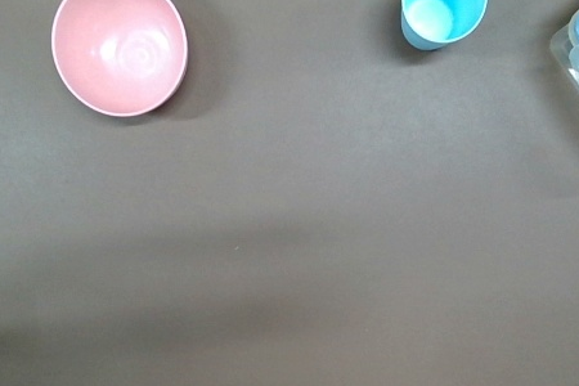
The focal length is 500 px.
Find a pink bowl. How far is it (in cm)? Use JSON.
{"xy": [117, 39], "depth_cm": 52.2}
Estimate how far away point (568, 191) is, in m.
0.55
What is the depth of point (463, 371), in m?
0.59
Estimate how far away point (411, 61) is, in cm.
53.0
